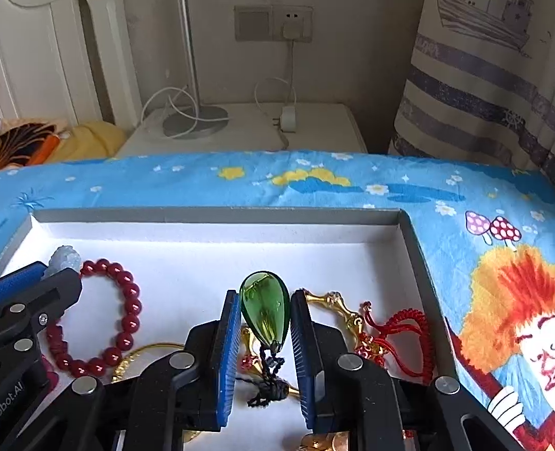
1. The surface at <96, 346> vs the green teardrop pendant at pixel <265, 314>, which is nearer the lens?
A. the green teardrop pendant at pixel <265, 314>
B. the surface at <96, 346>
A. the green teardrop pendant at pixel <265, 314>
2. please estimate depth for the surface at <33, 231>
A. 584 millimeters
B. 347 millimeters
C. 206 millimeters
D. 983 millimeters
C. 206 millimeters
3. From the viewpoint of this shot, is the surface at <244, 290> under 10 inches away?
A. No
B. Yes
B. Yes
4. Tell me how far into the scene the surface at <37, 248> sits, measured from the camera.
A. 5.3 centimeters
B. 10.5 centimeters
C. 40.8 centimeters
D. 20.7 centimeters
D. 20.7 centimeters
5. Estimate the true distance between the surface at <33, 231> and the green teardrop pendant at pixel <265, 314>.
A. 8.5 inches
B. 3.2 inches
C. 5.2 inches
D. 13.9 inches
A. 8.5 inches
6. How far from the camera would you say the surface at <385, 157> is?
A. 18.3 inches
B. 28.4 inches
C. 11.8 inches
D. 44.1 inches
C. 11.8 inches
